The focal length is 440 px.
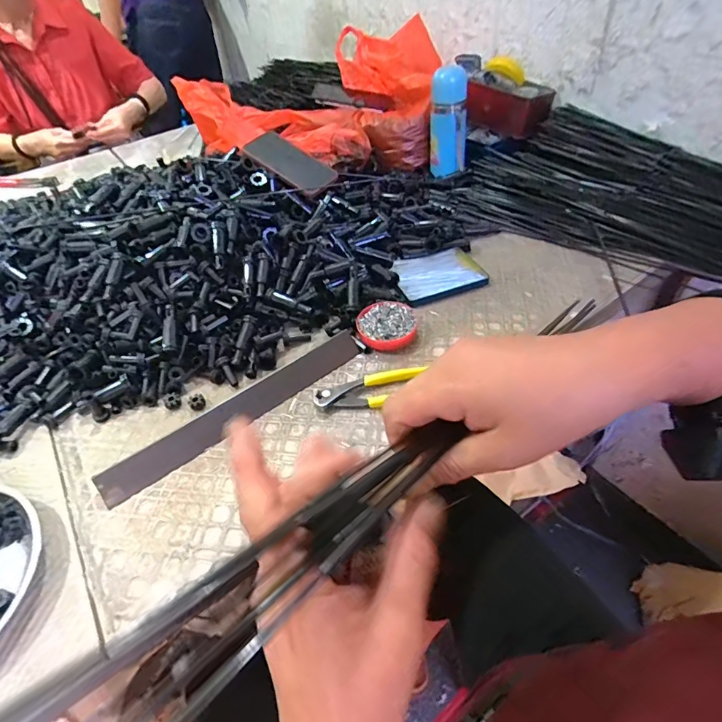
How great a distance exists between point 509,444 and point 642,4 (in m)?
1.10

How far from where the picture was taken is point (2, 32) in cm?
123.7

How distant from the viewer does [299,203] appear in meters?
0.76

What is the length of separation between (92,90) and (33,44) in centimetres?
17.4

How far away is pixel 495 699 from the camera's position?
349mm

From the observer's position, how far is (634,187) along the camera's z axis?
0.73 meters

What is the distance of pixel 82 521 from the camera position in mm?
430

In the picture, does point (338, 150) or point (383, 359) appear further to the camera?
point (338, 150)

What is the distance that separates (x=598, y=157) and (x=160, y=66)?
1814 millimetres

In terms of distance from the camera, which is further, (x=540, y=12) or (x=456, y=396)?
(x=540, y=12)

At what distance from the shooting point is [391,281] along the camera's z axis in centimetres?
64.6

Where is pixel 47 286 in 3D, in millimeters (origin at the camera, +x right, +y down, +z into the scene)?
(-473, -112, 653)

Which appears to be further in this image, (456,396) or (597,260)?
(597,260)

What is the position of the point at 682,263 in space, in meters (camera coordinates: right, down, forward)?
(0.446, -0.136, 0.610)

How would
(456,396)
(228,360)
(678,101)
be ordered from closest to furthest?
(456,396) < (228,360) < (678,101)

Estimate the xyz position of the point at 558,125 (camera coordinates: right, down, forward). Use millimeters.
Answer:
(406, -487, 898)

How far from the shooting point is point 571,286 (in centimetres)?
63.4

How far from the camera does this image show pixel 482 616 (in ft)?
1.80

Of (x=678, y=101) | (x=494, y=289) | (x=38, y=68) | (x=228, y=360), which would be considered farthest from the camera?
(x=38, y=68)

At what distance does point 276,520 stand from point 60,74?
1.77 meters

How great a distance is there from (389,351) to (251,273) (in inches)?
8.84

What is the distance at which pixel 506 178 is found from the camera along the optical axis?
83.6cm

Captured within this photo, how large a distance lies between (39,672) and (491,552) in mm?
465
